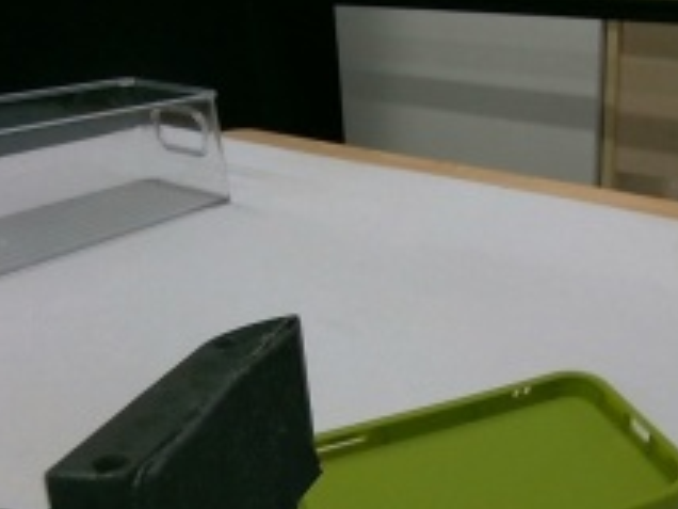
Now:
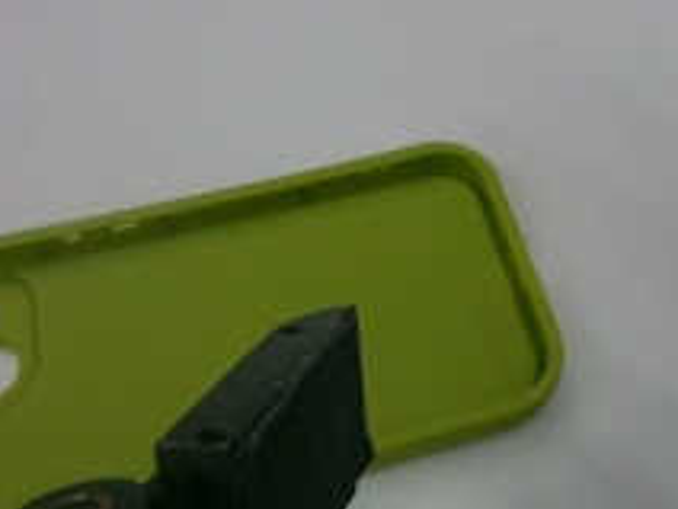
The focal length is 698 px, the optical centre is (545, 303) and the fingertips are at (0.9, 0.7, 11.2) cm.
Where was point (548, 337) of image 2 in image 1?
[675, 458]
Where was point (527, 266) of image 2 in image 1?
[644, 427]
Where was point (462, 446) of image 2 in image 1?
out of view
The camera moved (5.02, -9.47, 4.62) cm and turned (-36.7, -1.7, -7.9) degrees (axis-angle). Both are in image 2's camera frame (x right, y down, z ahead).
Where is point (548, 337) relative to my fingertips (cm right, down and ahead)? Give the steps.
Match in image 1: (675, 458)
Lens distortion: small
With the camera's turn undone = (675, 458) rotated by (36.7, 1.7, 7.9) degrees = (715, 11)
Shift in y = 11 − 337 = -326 px
Pixels from centre = 11 − 303 = -292 px
Depth = (focal length × move down − pixels from centre × move ahead) / shift = (698 × (-9.47) − (-292) × 4.62) / (-326) = (-6610.06 − (-1349.04)) / (-326) = -5261.02 / (-326) = 16.1 cm
Right of the camera = (x − centre x) × depth / focal length = (548 − 545) × 16.1 / 698 = 0.1 cm
Down from the camera = (y − centre y) × depth / focal length = (337 − 303) × 16.1 / 698 = 0.8 cm
From the fingertips = (right, down, depth) − fingertips = (0.1, 0.8, 16.1) − (0.9, 0.7, 11.2) = (-0.8, 0.1, 4.9) cm
Would closing now pinch that exact spot? no
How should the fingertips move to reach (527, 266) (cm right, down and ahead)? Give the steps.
Match in image 1: (644, 427)
Lens distortion: small
With the camera's turn undone = (644, 427) rotated by (36.7, 1.7, 7.9) degrees = (690, -29)
Shift in y = -29 − 266 = -295 px
Pixels from centre = -29 − 303 = -332 px
Depth = (focal length × move down − pixels from centre × move ahead) / shift = (698 × (-9.47) − (-332) × 4.62) / (-295) = (-6610.06 − (-1533.84)) / (-295) = -5076.22 / (-295) = 17.2 cm
Right of the camera = (x − centre x) × depth / focal length = (527 − 545) × 17.2 / 698 = -0.4 cm
Down from the camera = (y − centre y) × depth / focal length = (266 − 303) × 17.2 / 698 = -0.9 cm
From the fingertips = (right, down, depth) − fingertips = (-0.4, -0.9, 17.2) − (0.9, 0.7, 11.2) = (-1.3, -1.6, 6.0) cm
Would closing now pinch that exact spot? no
